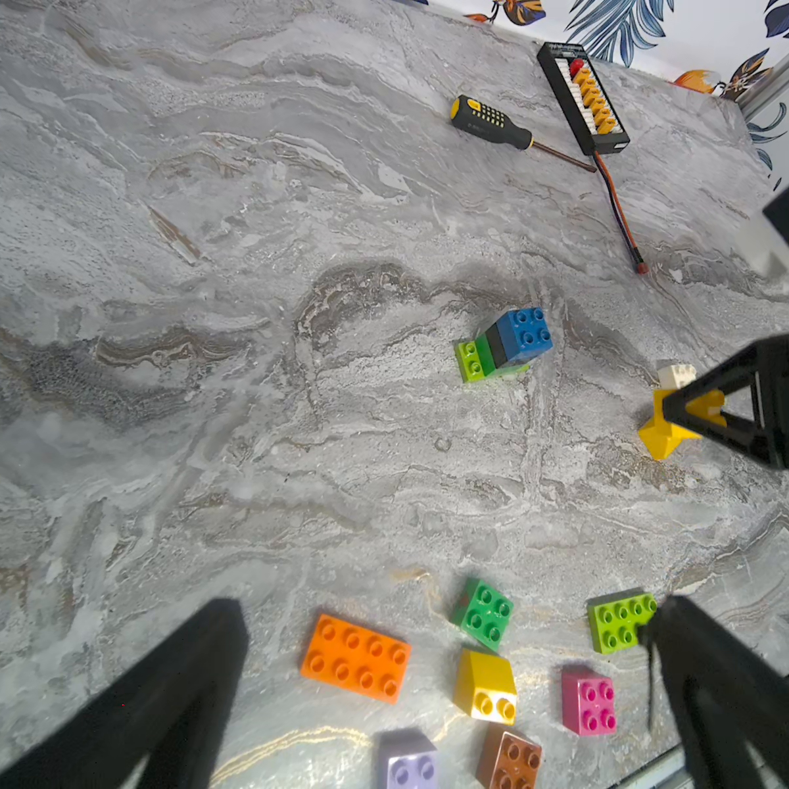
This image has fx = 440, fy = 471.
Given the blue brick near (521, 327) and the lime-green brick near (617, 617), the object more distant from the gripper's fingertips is the lime-green brick.
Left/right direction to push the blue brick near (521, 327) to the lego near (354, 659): left.
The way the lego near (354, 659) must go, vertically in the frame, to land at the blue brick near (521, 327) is up.
